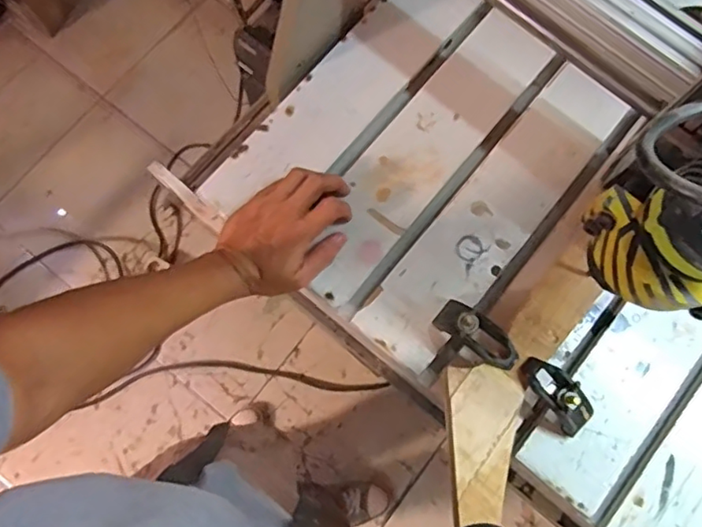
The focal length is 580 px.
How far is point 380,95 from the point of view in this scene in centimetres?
64.0

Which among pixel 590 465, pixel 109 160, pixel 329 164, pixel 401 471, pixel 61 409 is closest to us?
pixel 61 409

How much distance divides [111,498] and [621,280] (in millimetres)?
350

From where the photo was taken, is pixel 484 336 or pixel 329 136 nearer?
pixel 484 336

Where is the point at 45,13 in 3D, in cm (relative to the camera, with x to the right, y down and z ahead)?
(-74.8, -61.3, 146.4)

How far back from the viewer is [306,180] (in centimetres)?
56.6

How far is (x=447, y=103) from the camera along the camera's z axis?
631 mm

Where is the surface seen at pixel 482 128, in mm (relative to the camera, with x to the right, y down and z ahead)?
(145, -148, 631)

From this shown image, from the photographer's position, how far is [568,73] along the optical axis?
635 millimetres

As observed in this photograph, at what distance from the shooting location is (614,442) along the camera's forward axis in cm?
55.3

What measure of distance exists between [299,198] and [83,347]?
0.239 m

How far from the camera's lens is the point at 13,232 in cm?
144.6

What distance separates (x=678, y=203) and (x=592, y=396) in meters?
0.289

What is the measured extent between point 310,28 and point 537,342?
391 millimetres

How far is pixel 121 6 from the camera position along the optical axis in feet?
4.994

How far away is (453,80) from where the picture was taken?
0.638 metres

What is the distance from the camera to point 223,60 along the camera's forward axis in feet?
4.930

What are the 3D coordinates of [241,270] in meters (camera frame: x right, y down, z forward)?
(-0.103, 0.006, 0.558)

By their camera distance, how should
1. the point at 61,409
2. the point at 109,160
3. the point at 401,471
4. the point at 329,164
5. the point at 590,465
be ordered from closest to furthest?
the point at 61,409 < the point at 590,465 < the point at 329,164 < the point at 401,471 < the point at 109,160

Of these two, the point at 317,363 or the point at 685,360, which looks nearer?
the point at 685,360

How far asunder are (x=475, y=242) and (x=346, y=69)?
23.9cm

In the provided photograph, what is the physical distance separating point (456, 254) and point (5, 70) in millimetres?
1382

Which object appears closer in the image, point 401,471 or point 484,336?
point 484,336
